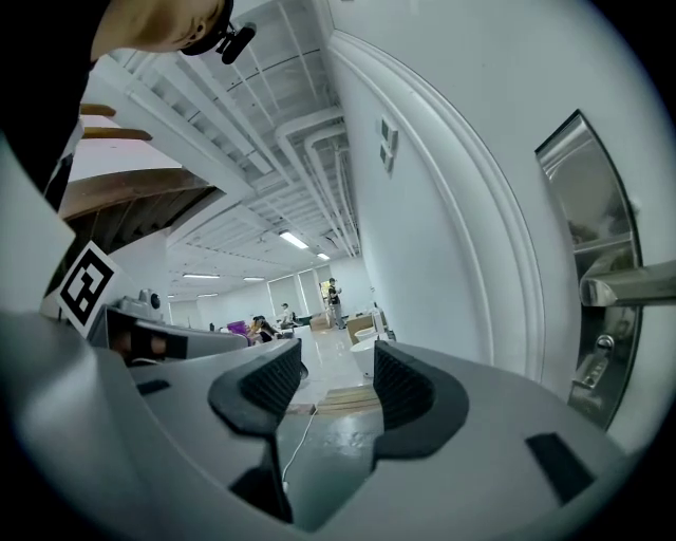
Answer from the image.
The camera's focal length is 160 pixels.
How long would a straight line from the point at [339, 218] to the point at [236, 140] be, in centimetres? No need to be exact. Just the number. 181
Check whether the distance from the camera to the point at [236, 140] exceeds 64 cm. yes
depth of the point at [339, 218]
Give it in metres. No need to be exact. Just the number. 2.50
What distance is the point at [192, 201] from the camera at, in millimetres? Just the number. 1406
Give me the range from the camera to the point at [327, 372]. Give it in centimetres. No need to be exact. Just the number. 228
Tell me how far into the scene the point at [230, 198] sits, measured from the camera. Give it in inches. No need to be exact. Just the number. 59
